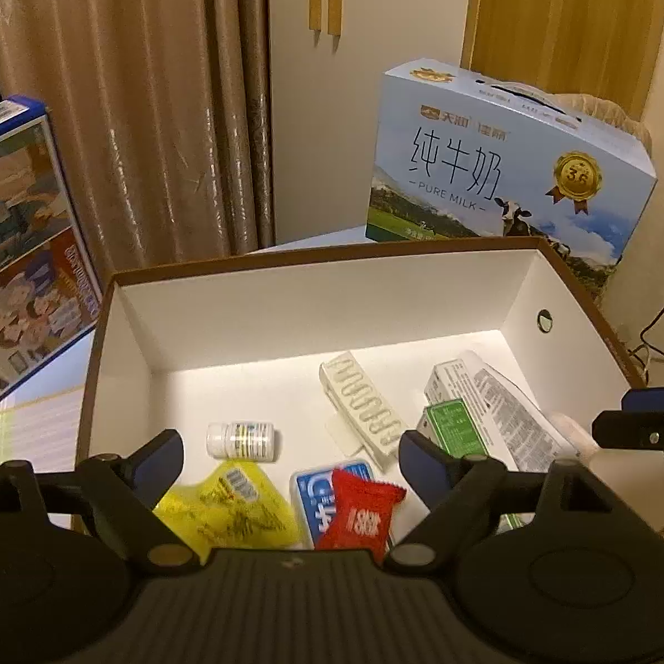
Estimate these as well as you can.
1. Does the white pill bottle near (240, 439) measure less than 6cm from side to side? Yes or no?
yes
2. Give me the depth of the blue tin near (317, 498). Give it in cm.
Around 25.0cm.
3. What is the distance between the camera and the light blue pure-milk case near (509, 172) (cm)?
Maybe 32.6cm.
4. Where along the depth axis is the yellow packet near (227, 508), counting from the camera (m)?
Roughly 0.242m from the viewpoint.
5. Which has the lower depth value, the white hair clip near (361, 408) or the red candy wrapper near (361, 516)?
Closer: the red candy wrapper
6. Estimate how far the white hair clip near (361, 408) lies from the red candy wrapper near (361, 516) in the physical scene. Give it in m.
~0.083m
